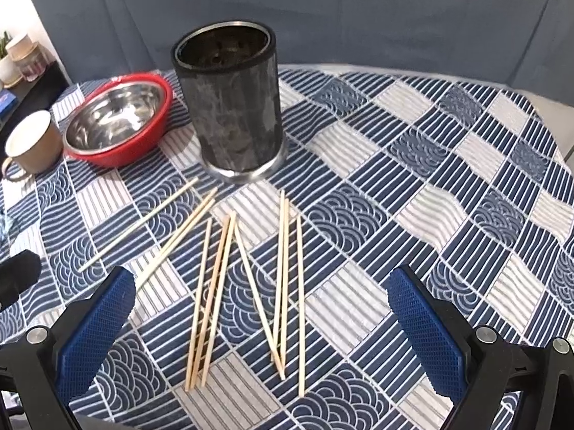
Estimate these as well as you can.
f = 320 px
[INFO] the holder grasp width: 9.7 cm
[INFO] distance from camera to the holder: 29.4 cm
